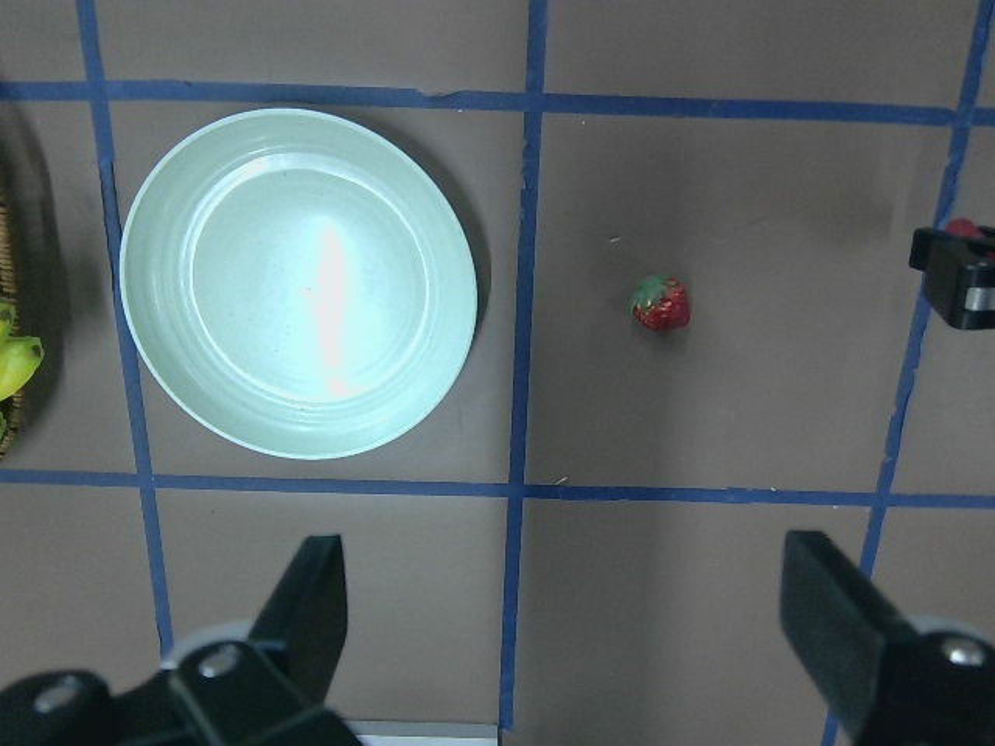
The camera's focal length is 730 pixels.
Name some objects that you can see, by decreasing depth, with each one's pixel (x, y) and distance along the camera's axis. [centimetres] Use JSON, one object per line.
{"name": "white plate", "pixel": [296, 282], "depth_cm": 42.5}
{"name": "wicker basket", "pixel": [11, 409], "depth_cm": 42.3}
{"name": "red strawberry", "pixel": [658, 302], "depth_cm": 41.0}
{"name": "yellow-green toy fruit", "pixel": [19, 356], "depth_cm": 37.6}
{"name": "yellow-green toy fruit", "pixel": [6, 310], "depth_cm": 35.8}

